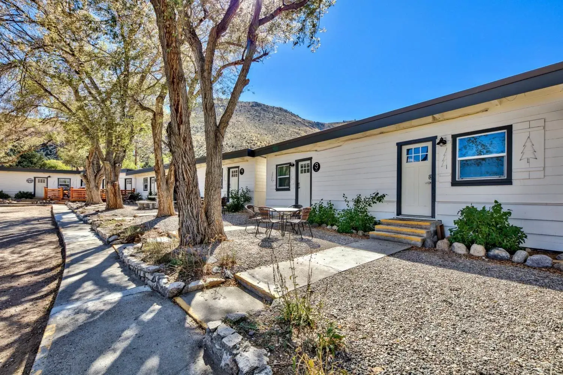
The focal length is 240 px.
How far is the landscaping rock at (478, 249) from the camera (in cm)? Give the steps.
Edges: (469, 251), (486, 251)
Actual size ≈ 29.7 cm
Size in the image = 486 − 469 = 17 px
Distance = focal length × actual size ÷ size in the image = 240 × 29.7 ÷ 17 = 419.3 cm
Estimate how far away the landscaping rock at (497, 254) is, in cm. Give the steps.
Edges: (486, 254), (510, 256)
Actual size ≈ 41.0 cm
Size in the image = √((510 − 486)² + (256 − 254)²) = 24 px
Distance = focal length × actual size ÷ size in the image = 240 × 41.0 ÷ 24 = 410.0 cm
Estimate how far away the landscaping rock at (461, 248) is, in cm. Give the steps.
Edges: (451, 247), (468, 250)
Actual size ≈ 34.5 cm
Size in the image = √((468 − 451)² + (250 − 247)²) = 17 px
Distance = focal length × actual size ÷ size in the image = 240 × 34.5 ÷ 17 = 487.1 cm
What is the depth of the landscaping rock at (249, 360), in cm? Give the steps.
Edges: (235, 360), (267, 360)
Actual size ≈ 20.6 cm
Size in the image = 267 − 235 = 32 px
Distance = focal length × actual size ÷ size in the image = 240 × 20.6 ÷ 32 = 154.5 cm
